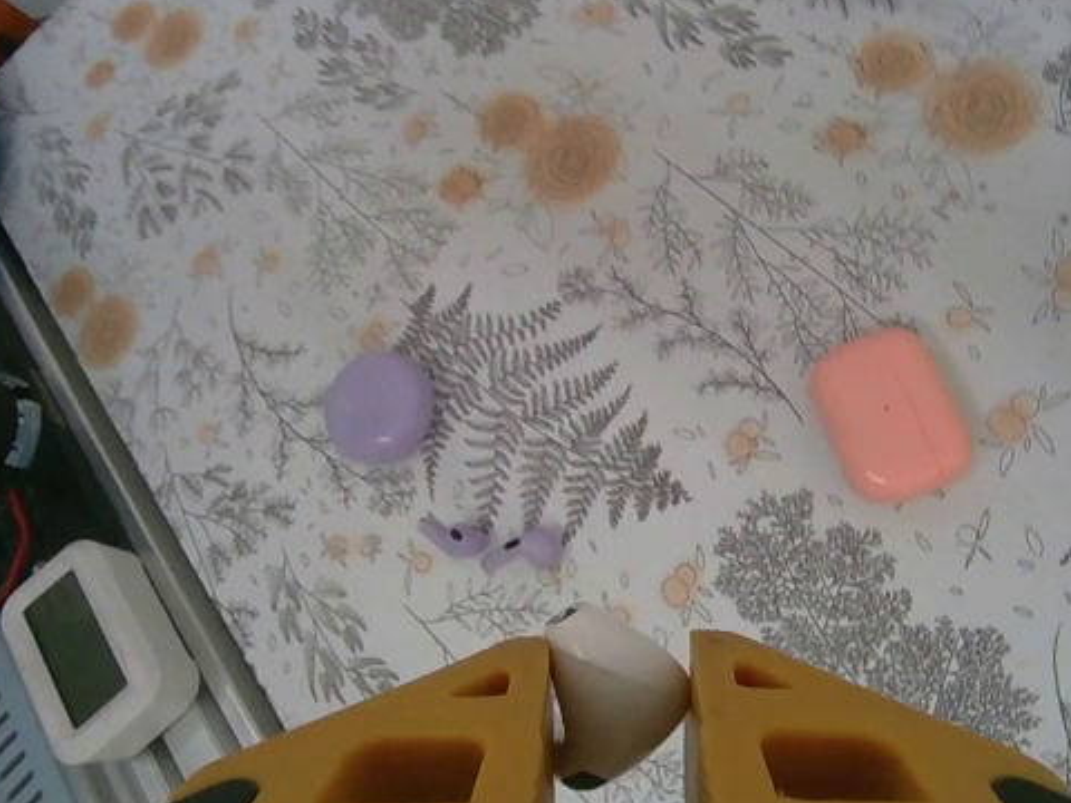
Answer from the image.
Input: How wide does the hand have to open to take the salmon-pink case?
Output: 4.4 centimetres.
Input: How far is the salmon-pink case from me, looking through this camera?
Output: 30.0 centimetres.
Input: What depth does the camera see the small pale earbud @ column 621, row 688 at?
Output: 8.6 centimetres.
